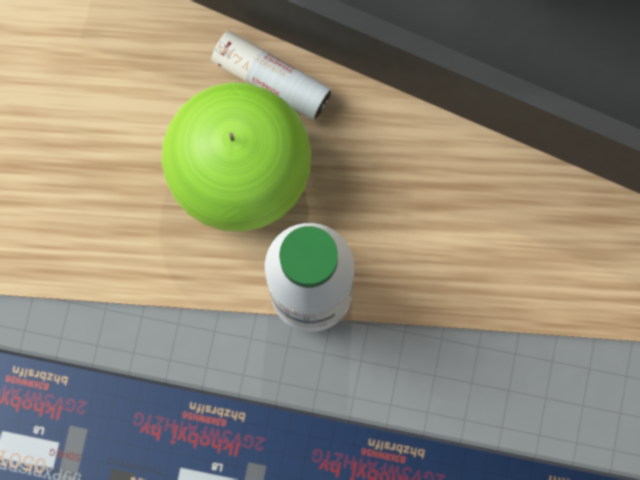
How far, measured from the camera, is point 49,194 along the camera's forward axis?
949 mm

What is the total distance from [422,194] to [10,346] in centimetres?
25.3

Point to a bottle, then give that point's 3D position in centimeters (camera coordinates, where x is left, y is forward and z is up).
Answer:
[310,276], at (0.5, 82.7, -1.8)

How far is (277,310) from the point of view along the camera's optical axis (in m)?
0.915

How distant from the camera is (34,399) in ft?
5.058

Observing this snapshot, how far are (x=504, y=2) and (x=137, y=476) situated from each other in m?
0.723

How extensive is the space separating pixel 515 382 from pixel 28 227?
29.4 cm

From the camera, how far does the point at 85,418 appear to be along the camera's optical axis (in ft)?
5.045

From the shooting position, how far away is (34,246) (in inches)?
37.14

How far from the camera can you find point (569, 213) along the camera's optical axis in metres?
0.944

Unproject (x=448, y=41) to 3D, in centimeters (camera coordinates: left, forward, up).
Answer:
(-7.6, 96.3, 11.7)

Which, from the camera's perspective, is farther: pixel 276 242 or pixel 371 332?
pixel 371 332

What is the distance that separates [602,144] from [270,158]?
18.1 centimetres

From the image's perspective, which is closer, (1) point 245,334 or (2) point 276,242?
(2) point 276,242

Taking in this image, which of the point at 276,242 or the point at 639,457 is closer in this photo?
the point at 276,242

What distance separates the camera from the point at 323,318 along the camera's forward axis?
0.890 m

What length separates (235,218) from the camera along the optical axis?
35.04 inches

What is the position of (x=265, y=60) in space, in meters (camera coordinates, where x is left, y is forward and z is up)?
(0.031, 0.943, 0.104)
